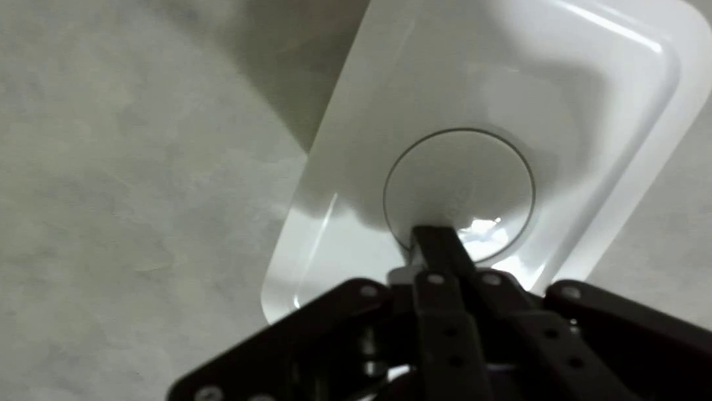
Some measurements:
**Question:** Could you estimate how far the button at column 456, row 179 is from the camera?
**Answer:** ~18.1 centimetres

**Question:** Tell me which of the point at column 70, row 114 and the point at column 585, row 383 sits nearer to the lens.
**Answer:** the point at column 585, row 383

**Question:** Would you say the point at column 111, row 8 or the point at column 356, row 314 is farther from the camera?
**Answer:** the point at column 111, row 8

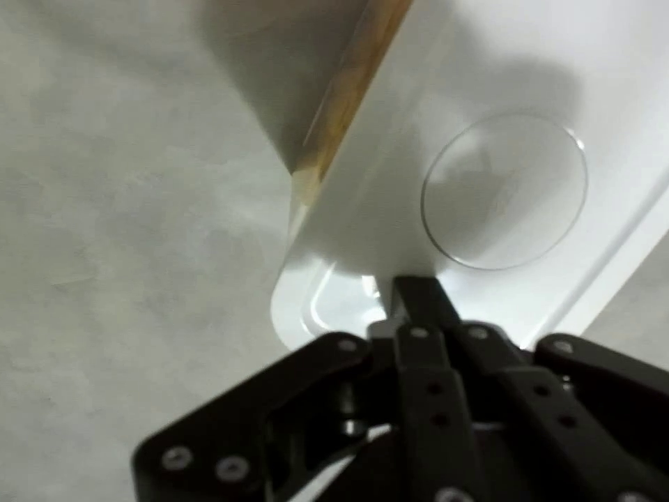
**Question:** Could you estimate how far the button at column 505, row 192 is from the camera?
**Answer:** ~15.9 centimetres

**Question:** Tell me which of the point at column 21, row 80 and the point at column 339, row 206 sits nearer to the lens.
**Answer:** the point at column 339, row 206

**Question:** Would you say the point at column 605, row 316 or the point at column 217, row 427 is farther from the camera?
**Answer:** the point at column 605, row 316

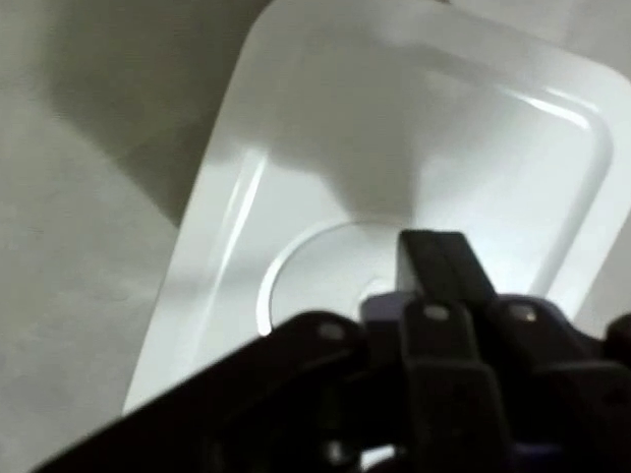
**Question:** Could you estimate how far the point at column 456, row 245 is from the camera?
**Answer:** ~15.9 centimetres

**Question:** Tell me which of the point at column 139, row 69 and the point at column 445, row 413 sits nearer to the lens.
**Answer:** the point at column 445, row 413

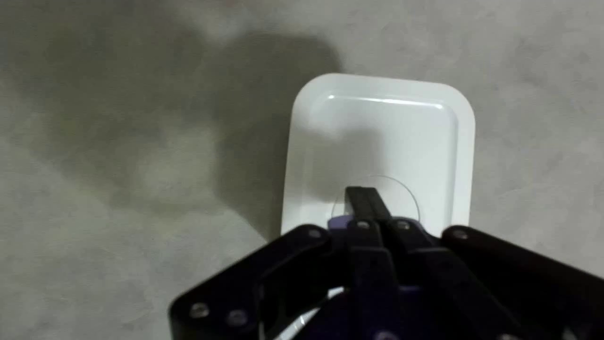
**Question:** Could you estimate how far the white lid at column 415, row 137 is from the camera?
**Answer:** ~19.5 centimetres

**Question:** Tell me which of the point at column 119, row 67 and the button at column 401, row 203 sits nearer to the lens.
**Answer:** the button at column 401, row 203

